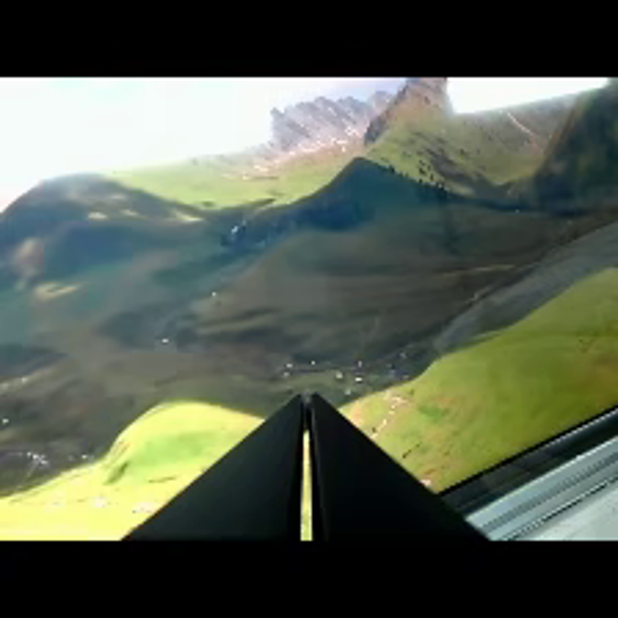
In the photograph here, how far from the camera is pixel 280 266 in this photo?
53.3cm

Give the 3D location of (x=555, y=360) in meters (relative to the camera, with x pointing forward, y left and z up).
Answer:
(0.642, -0.259, -0.039)

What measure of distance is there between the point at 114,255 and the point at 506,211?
37.4 cm

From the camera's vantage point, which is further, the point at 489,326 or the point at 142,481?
the point at 489,326

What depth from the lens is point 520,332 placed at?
0.627m

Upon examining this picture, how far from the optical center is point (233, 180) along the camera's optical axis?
0.528 meters

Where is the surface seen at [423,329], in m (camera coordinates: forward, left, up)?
(0.582, -0.118, -0.009)

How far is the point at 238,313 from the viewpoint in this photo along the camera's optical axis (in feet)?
1.678

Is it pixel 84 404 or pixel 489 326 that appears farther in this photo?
pixel 489 326

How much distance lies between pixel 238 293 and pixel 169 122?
0.144 m

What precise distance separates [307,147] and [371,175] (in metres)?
0.063

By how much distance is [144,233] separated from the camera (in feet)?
1.614

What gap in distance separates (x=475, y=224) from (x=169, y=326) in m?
0.309

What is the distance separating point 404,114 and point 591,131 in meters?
0.224

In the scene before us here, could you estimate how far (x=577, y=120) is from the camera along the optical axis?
682 millimetres

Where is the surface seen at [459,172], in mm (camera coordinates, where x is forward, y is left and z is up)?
(621, -160, 138)

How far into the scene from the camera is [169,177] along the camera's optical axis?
1.662ft

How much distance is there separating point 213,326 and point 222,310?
15 millimetres

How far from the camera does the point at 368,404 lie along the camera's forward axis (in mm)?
551

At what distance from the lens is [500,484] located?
598 millimetres
